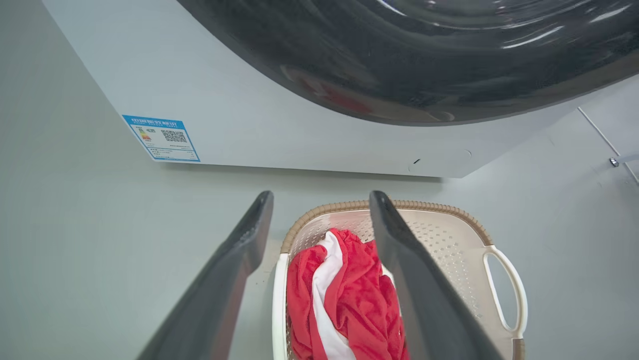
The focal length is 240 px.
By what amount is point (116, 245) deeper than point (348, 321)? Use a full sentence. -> In this image, point (116, 245) is behind point (348, 321) by roughly 2.0 in.
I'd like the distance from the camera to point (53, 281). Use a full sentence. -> The distance between the camera and point (53, 281) comes out to 10.8 in.
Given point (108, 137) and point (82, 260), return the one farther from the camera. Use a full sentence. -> When point (108, 137) and point (82, 260) are compared by camera distance, the farther is point (108, 137).
